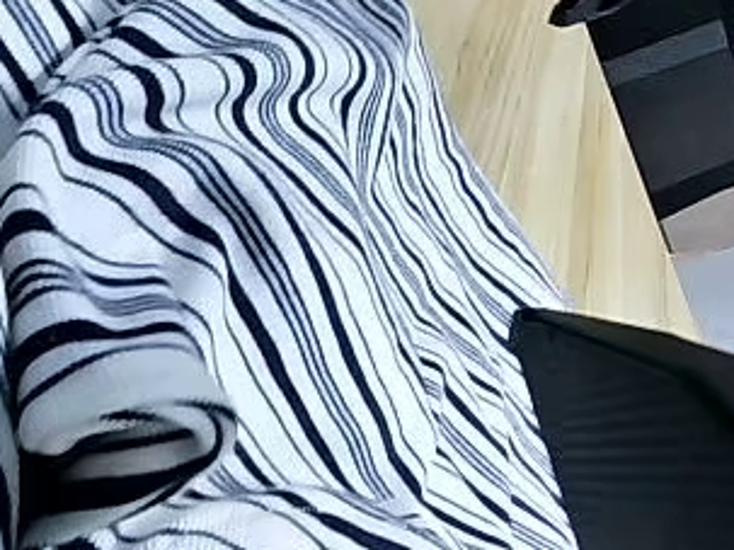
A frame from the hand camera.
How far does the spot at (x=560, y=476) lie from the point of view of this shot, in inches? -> 3.7 in
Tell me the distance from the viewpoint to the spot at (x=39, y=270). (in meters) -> 0.084 m
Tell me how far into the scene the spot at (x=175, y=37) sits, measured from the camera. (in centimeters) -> 13.8 cm
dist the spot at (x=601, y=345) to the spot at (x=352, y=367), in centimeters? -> 7.4 cm
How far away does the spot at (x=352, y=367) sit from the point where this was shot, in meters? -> 0.152 m
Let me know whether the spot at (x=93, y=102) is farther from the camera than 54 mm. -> yep
